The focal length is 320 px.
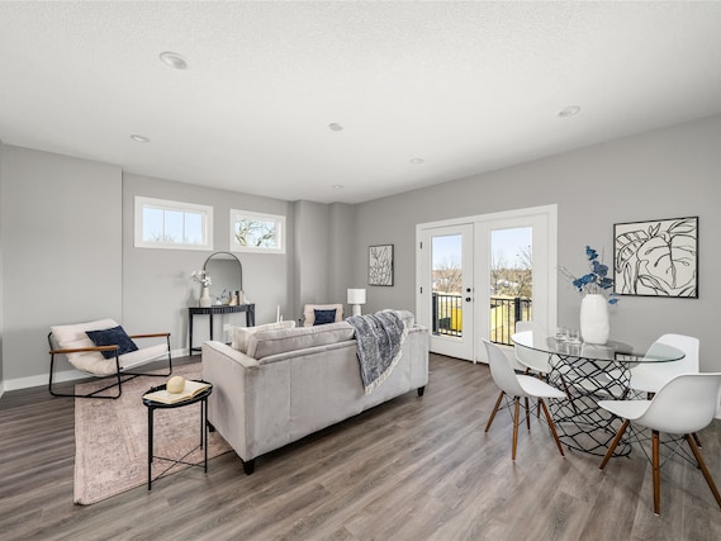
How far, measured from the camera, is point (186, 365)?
445cm

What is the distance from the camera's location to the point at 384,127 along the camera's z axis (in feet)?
10.3

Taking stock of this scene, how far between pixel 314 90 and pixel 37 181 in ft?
11.7

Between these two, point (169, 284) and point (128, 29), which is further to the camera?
point (169, 284)

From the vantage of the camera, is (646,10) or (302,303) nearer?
(646,10)

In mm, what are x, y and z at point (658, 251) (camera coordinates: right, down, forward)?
(2884, -184, 3086)

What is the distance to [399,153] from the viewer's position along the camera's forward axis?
3.85 metres

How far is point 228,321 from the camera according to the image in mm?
5417

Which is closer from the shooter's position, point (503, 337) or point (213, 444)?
point (213, 444)

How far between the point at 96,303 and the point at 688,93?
633 cm

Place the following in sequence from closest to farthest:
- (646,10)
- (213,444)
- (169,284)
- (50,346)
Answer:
(646,10)
(213,444)
(50,346)
(169,284)

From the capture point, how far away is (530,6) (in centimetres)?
169

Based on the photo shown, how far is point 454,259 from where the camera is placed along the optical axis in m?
4.91

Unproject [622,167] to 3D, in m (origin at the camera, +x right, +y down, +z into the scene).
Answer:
(2.74, -1.07, 3.33)

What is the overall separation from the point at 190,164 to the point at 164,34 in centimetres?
248

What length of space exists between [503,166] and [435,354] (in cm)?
298

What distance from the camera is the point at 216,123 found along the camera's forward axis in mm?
3075

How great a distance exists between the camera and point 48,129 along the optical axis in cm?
319

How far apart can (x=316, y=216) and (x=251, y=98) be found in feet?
12.4

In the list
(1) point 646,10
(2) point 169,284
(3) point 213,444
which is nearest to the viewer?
(1) point 646,10

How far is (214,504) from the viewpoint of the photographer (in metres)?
1.79

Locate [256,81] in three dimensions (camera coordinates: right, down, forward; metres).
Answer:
(-0.77, -1.40, 2.39)

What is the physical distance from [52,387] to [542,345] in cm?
505
